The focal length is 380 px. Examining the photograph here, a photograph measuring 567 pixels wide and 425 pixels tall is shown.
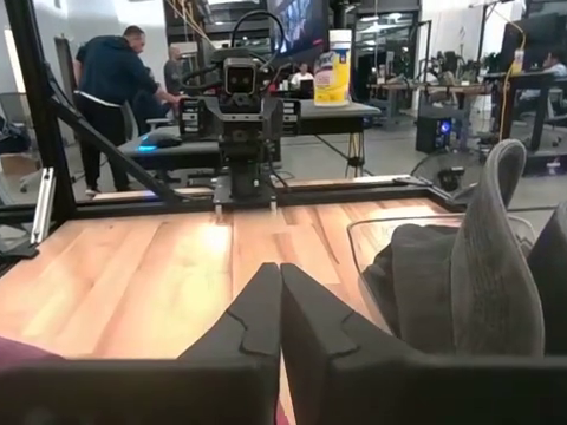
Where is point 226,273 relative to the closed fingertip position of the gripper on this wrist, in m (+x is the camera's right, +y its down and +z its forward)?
(-0.078, 0.063, 0.406)

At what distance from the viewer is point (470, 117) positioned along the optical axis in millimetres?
4872

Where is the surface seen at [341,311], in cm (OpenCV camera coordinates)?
(1.1, 1.9, 7.6)

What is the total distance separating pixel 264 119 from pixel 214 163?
1.906ft

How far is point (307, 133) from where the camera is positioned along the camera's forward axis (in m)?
1.106

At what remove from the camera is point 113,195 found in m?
0.822

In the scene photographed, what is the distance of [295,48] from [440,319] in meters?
1.117

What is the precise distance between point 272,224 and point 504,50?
194.94 inches

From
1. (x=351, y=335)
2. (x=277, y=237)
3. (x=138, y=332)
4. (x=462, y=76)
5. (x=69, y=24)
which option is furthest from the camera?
(x=462, y=76)

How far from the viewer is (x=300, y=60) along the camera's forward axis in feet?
3.880

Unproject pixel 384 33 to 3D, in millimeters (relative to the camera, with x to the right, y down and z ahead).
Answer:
(1322, -2371, 5230)

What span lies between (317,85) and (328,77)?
0.149 feet

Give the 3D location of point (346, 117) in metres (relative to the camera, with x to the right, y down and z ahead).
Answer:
(0.173, -0.265, 1.095)

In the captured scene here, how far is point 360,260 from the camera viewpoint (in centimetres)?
54.5

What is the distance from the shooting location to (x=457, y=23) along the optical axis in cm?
491.9

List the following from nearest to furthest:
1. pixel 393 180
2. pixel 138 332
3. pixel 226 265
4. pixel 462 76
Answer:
pixel 138 332 < pixel 226 265 < pixel 393 180 < pixel 462 76

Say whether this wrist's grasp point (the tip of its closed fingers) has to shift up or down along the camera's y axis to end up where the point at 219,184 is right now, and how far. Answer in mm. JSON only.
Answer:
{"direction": "up", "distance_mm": 79}

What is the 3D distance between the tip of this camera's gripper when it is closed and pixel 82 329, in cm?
37.9

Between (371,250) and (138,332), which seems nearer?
(138,332)

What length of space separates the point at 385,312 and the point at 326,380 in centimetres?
22.4

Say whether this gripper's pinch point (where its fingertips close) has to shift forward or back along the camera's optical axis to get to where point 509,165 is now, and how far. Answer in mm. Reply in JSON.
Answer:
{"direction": "forward", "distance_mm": 143}

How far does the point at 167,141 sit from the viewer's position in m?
1.114

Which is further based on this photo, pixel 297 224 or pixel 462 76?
pixel 462 76

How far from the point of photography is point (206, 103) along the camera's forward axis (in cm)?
56.1

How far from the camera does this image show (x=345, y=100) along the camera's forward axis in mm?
1206

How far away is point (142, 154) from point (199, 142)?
0.559ft

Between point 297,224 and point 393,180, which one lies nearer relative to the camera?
point 297,224
